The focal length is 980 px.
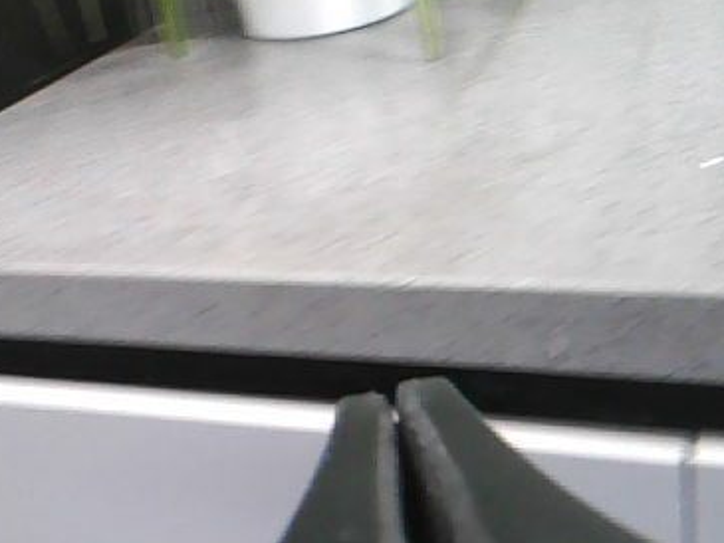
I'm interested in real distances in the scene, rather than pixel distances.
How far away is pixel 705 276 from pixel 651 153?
0.411ft

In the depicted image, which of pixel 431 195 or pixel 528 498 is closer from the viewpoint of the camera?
pixel 528 498

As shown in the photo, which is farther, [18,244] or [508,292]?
[18,244]

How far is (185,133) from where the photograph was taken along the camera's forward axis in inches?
22.94

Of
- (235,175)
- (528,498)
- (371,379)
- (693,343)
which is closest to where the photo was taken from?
(528,498)

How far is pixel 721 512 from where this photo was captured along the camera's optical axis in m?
0.36

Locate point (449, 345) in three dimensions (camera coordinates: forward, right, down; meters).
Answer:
(0.375, 0.033, 0.029)

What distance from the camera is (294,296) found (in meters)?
0.39

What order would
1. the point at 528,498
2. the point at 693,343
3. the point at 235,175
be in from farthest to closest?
the point at 235,175 > the point at 693,343 > the point at 528,498

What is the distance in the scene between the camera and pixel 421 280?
0.38 meters

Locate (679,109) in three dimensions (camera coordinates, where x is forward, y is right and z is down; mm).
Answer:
(510, 162, -83)

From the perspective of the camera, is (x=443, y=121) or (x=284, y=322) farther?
(x=443, y=121)

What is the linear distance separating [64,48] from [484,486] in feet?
2.67

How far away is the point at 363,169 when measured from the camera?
1.622ft

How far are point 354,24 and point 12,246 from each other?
346 millimetres

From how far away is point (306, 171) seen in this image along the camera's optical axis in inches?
19.72

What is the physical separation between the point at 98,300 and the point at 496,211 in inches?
7.12

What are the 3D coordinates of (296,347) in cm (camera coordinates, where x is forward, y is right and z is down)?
(40.2, -2.7, 3.2)

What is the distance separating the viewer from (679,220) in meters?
0.40

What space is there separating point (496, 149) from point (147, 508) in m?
0.24

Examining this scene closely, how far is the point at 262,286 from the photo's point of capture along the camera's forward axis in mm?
399

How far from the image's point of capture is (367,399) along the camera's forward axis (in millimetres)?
112

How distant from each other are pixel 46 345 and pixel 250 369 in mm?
110
